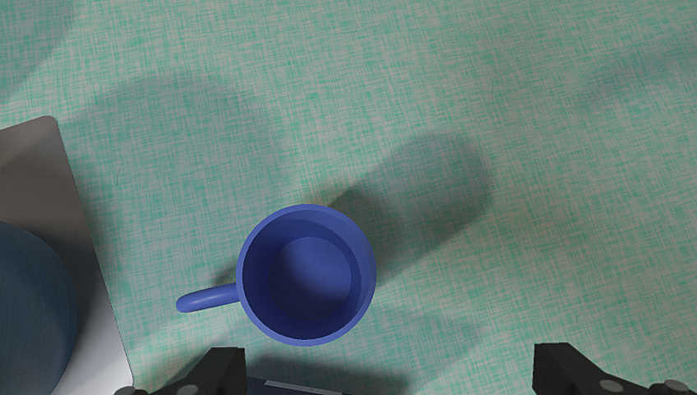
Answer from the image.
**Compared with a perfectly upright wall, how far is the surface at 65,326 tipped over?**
~5 degrees

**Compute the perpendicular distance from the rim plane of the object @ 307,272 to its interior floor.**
~7.2 centimeters

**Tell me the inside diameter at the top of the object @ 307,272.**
~7.0 centimeters

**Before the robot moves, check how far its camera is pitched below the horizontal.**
~76 degrees

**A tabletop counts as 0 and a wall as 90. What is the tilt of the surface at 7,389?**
~87 degrees

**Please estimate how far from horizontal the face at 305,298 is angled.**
~0 degrees

